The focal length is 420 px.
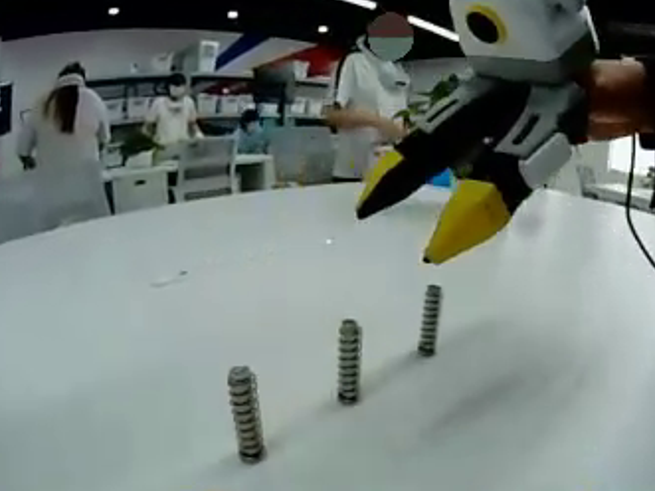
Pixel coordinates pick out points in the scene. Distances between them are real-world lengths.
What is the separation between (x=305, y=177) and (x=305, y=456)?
9.109ft

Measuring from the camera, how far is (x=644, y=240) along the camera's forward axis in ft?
2.826

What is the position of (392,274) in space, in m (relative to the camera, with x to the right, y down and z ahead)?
(0.084, 0.037, 0.536)

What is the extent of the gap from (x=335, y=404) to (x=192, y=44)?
19.117 feet

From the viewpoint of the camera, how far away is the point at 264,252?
635mm

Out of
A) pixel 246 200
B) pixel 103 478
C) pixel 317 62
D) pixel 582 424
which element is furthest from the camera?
pixel 317 62

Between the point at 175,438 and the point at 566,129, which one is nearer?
the point at 566,129

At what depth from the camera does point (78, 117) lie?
1.907 meters

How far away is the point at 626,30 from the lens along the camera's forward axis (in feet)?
11.543

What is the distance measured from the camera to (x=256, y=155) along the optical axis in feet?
10.268

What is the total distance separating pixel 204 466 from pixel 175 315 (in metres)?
0.224

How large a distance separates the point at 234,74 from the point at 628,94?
19.073 feet

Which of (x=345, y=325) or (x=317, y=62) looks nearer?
(x=345, y=325)

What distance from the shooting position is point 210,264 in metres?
0.579

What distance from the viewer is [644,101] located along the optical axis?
206 mm

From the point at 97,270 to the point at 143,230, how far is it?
254mm

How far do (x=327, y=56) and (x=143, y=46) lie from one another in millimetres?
2685

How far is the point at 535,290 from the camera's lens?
489 millimetres

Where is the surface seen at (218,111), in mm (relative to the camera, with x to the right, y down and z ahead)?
(-1474, -1775, 5240)

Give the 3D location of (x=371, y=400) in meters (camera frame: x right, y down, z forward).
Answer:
(0.028, 0.106, 0.272)

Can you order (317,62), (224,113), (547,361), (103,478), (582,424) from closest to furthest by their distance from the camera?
(103,478)
(582,424)
(547,361)
(224,113)
(317,62)

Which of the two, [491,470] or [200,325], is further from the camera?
[200,325]

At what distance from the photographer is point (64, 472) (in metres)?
0.192
